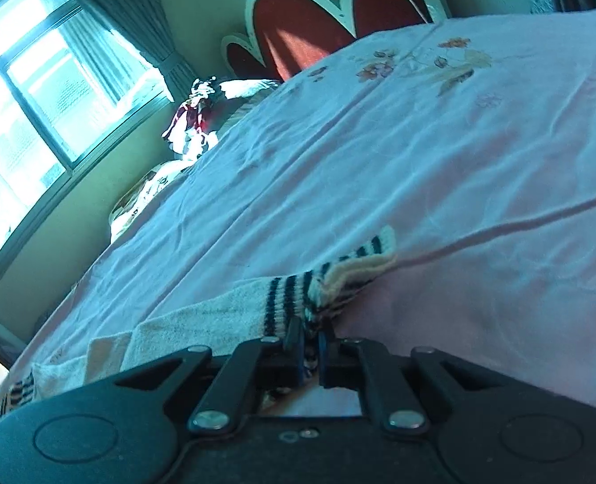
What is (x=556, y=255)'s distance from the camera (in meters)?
0.11

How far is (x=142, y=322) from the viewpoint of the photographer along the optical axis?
0.25 meters

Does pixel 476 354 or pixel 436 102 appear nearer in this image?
pixel 476 354

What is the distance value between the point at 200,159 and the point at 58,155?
165.6cm

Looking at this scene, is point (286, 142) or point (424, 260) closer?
point (424, 260)

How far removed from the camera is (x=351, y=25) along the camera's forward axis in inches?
40.70

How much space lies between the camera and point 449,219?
16.3 centimetres

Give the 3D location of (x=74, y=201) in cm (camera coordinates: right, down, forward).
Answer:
(-129.3, -23.9, 159.5)

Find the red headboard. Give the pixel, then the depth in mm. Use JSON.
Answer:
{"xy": [319, 30], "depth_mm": 1158}

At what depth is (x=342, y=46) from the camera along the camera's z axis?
1.15m

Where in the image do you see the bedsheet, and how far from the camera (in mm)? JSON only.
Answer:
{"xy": [453, 167], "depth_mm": 189}

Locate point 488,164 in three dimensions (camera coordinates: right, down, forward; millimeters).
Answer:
(116, -48, 175)

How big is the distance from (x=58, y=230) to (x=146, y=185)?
2.255 ft

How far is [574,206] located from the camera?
0.398 feet

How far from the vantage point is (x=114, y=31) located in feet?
4.61

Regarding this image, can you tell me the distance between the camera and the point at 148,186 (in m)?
1.45

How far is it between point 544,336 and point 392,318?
2.69 inches

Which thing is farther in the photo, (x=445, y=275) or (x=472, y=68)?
(x=472, y=68)

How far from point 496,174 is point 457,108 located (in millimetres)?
101
